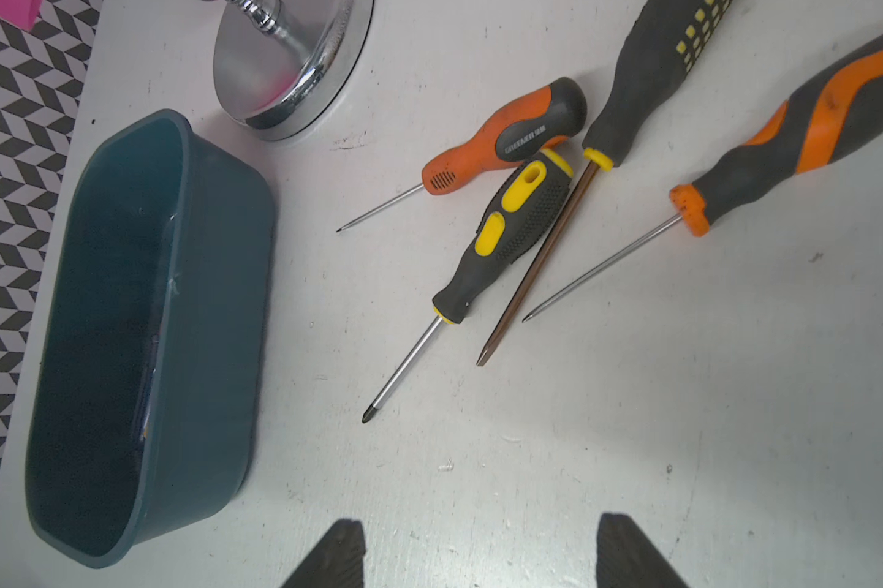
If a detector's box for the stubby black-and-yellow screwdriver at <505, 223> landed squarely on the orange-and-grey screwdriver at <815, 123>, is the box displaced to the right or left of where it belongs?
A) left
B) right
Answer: B)
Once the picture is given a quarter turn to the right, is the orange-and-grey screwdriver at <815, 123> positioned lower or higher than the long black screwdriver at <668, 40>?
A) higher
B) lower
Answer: B)
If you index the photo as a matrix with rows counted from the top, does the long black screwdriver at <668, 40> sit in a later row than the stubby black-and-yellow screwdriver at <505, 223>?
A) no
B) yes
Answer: A)
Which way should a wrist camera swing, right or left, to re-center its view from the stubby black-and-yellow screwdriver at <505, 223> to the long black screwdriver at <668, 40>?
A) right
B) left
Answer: A)
